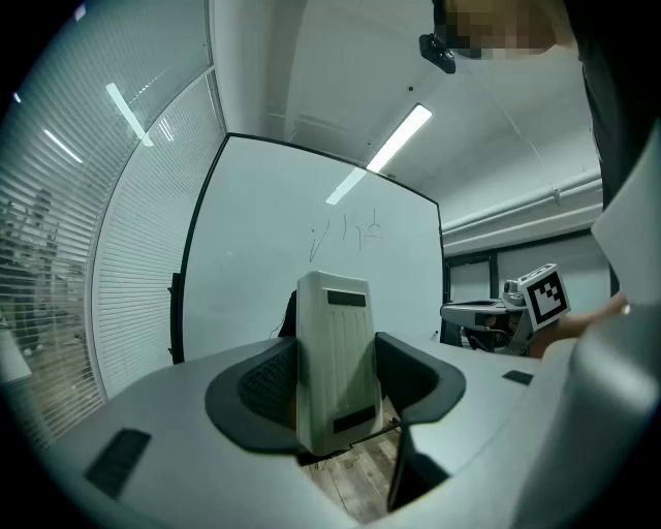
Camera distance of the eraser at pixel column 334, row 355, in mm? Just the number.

80

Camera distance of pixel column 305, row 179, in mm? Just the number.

569

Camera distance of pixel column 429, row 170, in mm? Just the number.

2392

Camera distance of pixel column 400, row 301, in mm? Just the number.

679

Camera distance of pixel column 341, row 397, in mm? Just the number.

70

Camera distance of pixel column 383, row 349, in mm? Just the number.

84

